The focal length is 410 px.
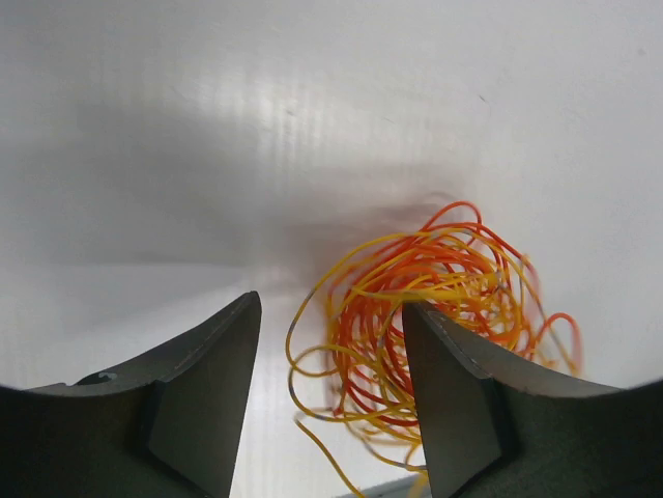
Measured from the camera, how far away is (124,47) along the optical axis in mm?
120

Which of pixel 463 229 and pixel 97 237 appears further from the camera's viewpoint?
pixel 463 229

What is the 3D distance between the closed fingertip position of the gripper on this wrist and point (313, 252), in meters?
0.03

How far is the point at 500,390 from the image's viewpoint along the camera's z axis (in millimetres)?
63

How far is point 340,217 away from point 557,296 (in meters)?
0.16

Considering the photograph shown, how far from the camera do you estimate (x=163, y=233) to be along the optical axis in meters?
0.14

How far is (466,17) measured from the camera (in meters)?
0.15

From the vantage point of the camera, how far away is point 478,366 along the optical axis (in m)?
0.08

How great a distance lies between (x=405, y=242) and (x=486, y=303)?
4.5 cm

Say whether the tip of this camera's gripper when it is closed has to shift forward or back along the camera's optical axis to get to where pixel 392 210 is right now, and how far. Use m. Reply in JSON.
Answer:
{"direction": "forward", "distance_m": 0.026}

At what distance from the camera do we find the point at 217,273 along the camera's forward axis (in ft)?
0.52

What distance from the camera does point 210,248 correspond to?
0.15m

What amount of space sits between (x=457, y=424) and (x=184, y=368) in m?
0.06

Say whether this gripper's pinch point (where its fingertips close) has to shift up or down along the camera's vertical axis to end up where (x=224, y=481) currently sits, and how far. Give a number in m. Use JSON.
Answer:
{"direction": "down", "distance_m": 0.038}

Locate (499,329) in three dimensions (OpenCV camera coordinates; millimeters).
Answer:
(85, 30, 190)

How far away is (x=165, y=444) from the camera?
6.8cm

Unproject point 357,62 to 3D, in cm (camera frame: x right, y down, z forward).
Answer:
(1.3, -7.4, 14.6)

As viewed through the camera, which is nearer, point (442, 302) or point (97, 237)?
point (97, 237)

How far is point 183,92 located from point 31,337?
100 mm

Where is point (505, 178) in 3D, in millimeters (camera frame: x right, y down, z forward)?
(89, -42, 192)

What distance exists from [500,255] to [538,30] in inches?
3.99

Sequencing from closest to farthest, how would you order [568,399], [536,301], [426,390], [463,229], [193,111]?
[568,399] → [426,390] → [193,111] → [463,229] → [536,301]

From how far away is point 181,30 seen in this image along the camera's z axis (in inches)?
4.84

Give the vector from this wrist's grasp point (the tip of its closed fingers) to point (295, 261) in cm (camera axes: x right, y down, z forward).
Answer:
(-0.9, -1.8, 1.9)

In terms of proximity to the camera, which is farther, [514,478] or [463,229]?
[463,229]

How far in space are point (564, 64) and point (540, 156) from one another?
42 mm

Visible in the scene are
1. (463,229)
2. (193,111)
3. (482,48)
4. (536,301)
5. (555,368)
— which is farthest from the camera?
(555,368)
